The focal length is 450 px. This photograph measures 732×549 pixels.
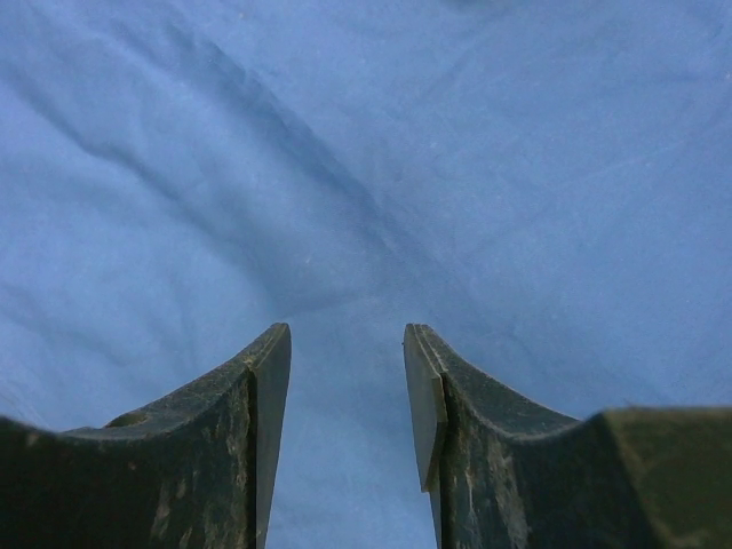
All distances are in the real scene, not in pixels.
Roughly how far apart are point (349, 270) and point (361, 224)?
0.027 m

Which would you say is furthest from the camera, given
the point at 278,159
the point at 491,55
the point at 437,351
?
the point at 278,159

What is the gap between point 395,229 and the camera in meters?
0.252

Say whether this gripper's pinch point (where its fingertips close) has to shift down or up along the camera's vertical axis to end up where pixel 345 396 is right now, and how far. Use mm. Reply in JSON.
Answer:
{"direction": "down", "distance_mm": 53}

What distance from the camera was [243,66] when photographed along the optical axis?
261 millimetres

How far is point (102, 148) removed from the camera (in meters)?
0.279

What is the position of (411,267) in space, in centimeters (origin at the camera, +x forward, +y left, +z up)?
(25.2, -2.4, 0.5)

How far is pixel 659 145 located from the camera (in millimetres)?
226

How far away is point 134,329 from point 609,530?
12.05 inches

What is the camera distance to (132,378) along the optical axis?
0.293 metres

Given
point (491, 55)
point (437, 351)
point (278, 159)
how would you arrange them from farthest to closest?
1. point (278, 159)
2. point (491, 55)
3. point (437, 351)

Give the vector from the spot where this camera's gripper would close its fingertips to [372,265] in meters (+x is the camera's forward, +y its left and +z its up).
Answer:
(0.106, -0.009, 0.024)

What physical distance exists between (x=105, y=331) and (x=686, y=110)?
1.179ft

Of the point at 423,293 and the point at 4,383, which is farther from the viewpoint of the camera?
the point at 4,383

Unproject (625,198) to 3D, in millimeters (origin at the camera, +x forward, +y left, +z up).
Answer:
(231, -133, 40)

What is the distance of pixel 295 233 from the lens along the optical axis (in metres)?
0.260

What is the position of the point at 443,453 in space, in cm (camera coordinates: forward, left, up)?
(8.2, -1.4, -3.2)

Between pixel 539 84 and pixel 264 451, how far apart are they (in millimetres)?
223

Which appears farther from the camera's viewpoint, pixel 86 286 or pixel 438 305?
pixel 86 286

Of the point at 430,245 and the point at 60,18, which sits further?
the point at 60,18

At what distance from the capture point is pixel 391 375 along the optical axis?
0.259 m

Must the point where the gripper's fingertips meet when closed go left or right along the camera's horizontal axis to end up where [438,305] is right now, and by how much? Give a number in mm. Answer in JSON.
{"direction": "right", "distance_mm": 46}

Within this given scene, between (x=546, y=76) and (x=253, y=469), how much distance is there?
23.2cm

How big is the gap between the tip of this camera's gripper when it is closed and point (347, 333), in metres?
0.113

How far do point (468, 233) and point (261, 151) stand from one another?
128 millimetres

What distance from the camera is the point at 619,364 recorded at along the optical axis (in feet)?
0.780

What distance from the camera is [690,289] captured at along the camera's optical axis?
0.229 metres
